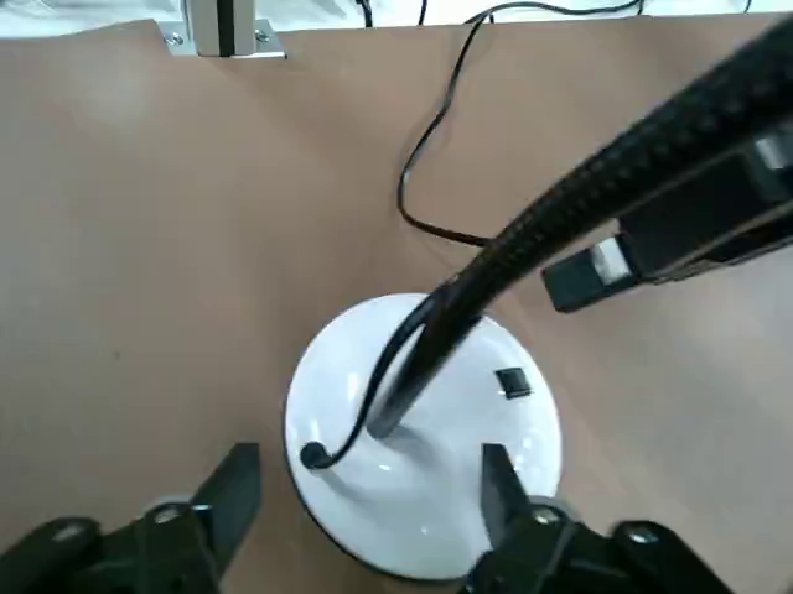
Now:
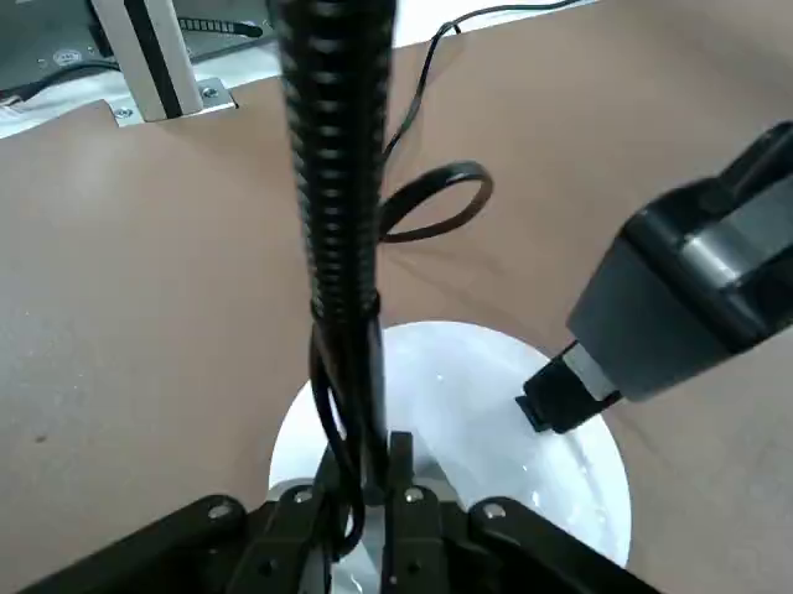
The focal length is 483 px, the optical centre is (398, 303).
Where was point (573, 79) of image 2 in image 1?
[588, 94]
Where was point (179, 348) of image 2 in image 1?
[239, 288]
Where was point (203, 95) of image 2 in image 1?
[256, 38]
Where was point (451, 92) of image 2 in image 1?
[483, 83]
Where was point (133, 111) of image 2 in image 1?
[183, 40]
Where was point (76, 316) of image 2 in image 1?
[141, 242]
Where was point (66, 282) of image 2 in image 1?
[128, 208]
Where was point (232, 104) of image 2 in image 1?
[281, 54]
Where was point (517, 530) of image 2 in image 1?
on the gripper
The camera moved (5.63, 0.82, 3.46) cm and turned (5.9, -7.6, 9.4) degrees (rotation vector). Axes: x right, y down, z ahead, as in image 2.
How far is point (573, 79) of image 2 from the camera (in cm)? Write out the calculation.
In image 1: (588, 94)
Lens distortion: small
With the camera's turn undone = (588, 94) rotated by (-5.9, 7.6, -9.4) degrees = (622, 107)
Parallax in x = 622 − 573 = 49 px
Pixels from centre = 622 − 398 = 224 px
Depth = (focal length × move right − pixels from centre × move ahead) / parallax = (483 × 5.63 − 224 × 3.46) / 49 = (2719.29 − 775.04) / 49 = 1944.25 / 49 = 39.7 cm
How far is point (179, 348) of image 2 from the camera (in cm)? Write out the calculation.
In image 1: (239, 288)
Lens distortion: small
With the camera's turn undone = (239, 288) rotated by (-5.9, 7.6, -9.4) degrees = (310, 358)
Parallax in x = 310 − 179 = 131 px
Pixels from centre = 310 − 398 = -88 px
Depth = (focal length × move right − pixels from centre × move ahead) / parallax = (483 × 5.63 − (-88) × 3.46) / 131 = (2719.29 − (-304.48)) / 131 = 3023.77 / 131 = 23.1 cm
